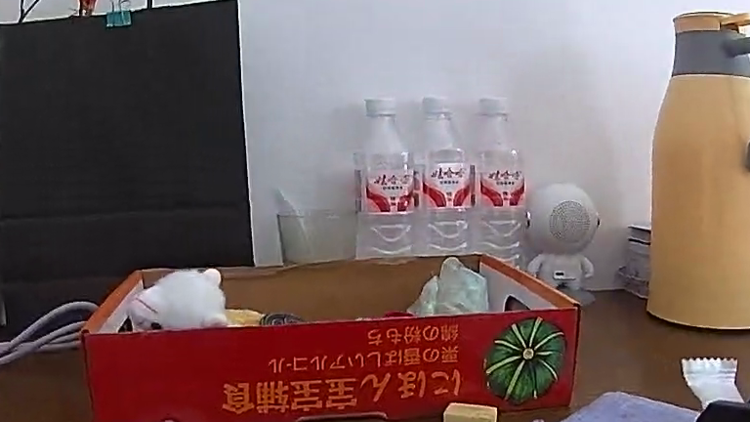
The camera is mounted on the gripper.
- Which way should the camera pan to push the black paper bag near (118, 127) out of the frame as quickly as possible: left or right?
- right
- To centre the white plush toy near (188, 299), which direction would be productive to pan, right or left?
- left
